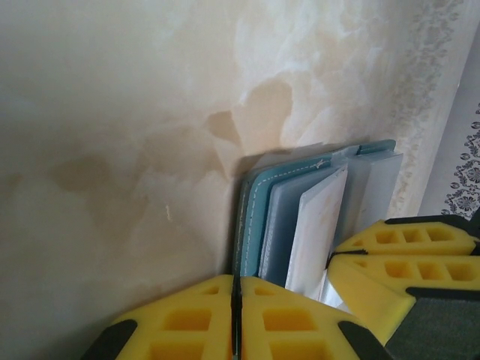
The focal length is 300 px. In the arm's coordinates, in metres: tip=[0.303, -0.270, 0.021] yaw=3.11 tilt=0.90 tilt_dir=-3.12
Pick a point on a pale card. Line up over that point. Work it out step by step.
Pale card: at (315, 225)
Spot straight below the gripper: (221, 280)
Gap right in the picture ≈ 0.041 m
Gap up in the picture ≈ 0.007 m
Picture right, in the arm's axes = (cos(yaw), sin(yaw)) = (cos(3.11), sin(3.11)) = (-1.000, 0.032)
Picture up, in the arm's axes = (-sin(yaw), cos(yaw)) = (-0.032, -1.000)
Move = gap right · picture right + gap up · picture up = 0.041 · (-1.000, 0.032) + 0.007 · (-0.032, -1.000) = (-0.041, -0.006) m
Target = tip + move = (0.303, -0.270) + (-0.041, -0.006) = (0.262, -0.276) m
Distance to move = √((-0.041)² + (-0.006)²) = 0.041 m
Already lined up (within 0.02 m)? 0.041 ≥ 0.02, so no
